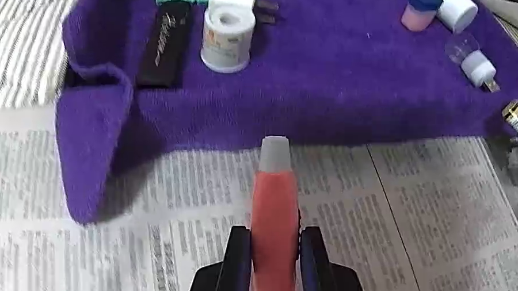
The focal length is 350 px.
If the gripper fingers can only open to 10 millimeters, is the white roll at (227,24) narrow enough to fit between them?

No.

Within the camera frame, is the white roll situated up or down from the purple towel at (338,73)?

up

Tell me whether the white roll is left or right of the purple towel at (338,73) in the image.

left

